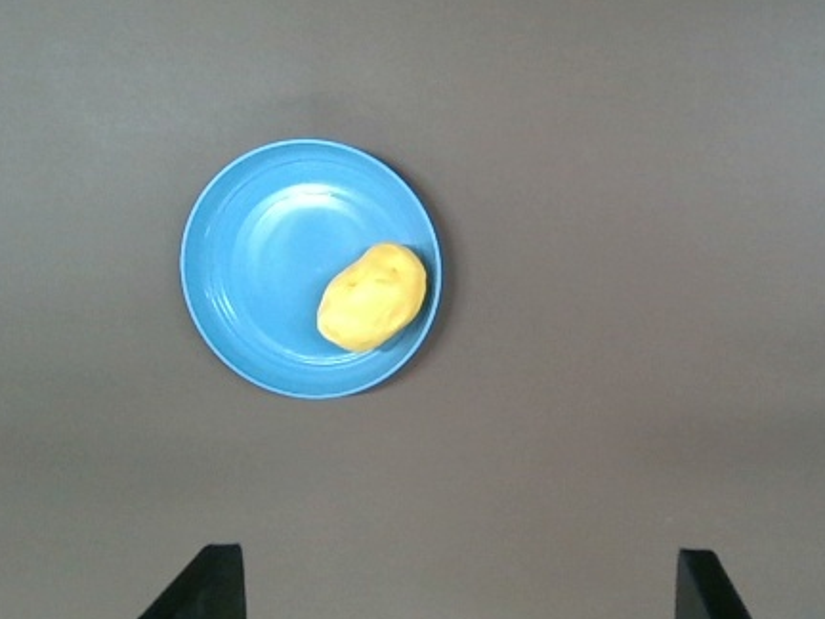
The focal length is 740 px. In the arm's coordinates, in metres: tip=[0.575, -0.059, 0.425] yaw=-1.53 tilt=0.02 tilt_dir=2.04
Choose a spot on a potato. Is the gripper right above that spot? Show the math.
Potato: at (373, 298)
Going straight down, the gripper lands at: (509, 304)
Error right in the image ≈ -0.098 m
Error up in the image ≈ 0.012 m
Image right, in the arm's axes = (cos(yaw), sin(yaw)) = (cos(-1.53), sin(-1.53)) = (0.041, -0.999)
Image up, in the arm's axes = (-sin(yaw), cos(yaw)) = (0.999, 0.041)
Move = error right × image right + error up × image up = -0.098 × (0.041, -0.999) + 0.012 × (0.999, 0.041) = (0.008, 0.098) m
Goal = tip + move = (0.575, -0.059) + (0.008, 0.098) = (0.583, 0.039) m
Length of the move = √(0.008² + 0.098²) = 0.098 m
Lined up (within 0.02 m)? 0.098 ≥ 0.02, so no
